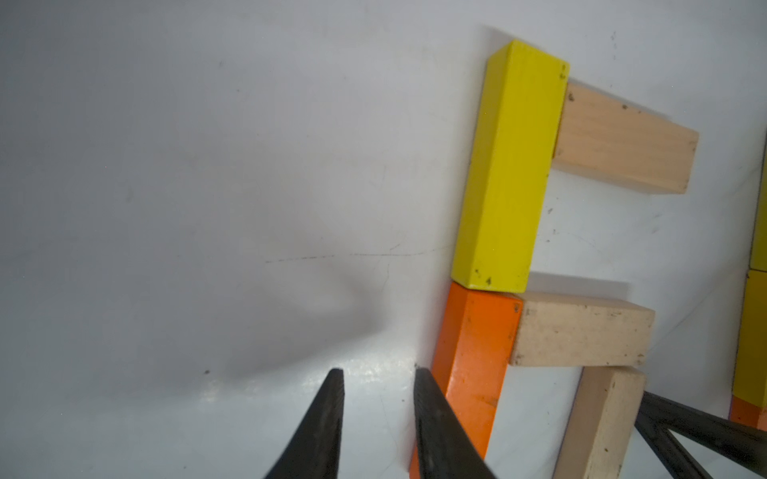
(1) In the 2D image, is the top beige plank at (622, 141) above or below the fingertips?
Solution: above
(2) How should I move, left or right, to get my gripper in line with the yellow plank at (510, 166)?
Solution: right
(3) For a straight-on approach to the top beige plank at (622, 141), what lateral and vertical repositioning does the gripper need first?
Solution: right 10.7 centimetres, then up 6.9 centimetres
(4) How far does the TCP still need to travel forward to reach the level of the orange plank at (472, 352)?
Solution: 1.6 centimetres
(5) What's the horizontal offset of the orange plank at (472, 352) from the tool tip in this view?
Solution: right 3.8 centimetres
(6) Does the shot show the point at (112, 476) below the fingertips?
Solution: yes
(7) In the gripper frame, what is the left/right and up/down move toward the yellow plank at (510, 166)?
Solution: right 5.0 centimetres, then up 6.3 centimetres
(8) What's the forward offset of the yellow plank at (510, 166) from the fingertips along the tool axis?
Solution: 4.0 centimetres
